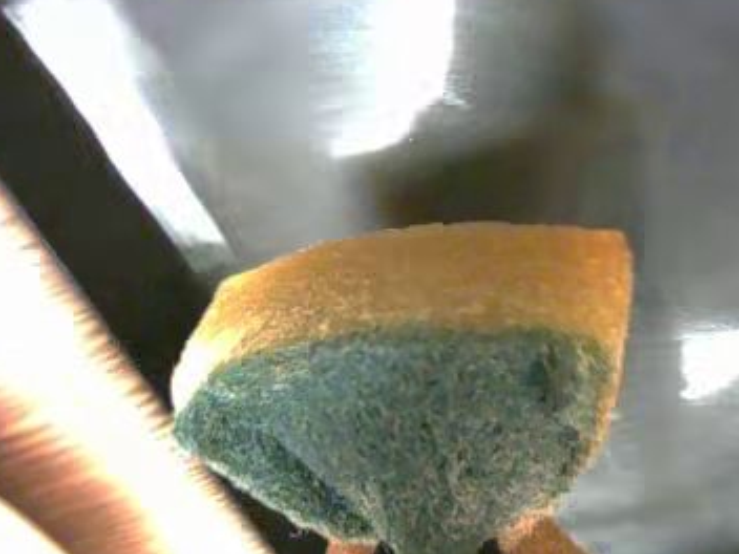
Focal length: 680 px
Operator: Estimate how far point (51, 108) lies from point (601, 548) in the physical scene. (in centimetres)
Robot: 16.0 cm.
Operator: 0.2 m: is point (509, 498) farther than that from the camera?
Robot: Nope.
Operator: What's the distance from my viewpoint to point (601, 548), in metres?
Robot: 0.163 m.
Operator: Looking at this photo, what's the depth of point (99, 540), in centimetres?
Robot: 20.5 cm.
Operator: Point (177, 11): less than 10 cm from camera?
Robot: Nope.
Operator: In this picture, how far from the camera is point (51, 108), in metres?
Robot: 0.144 m.
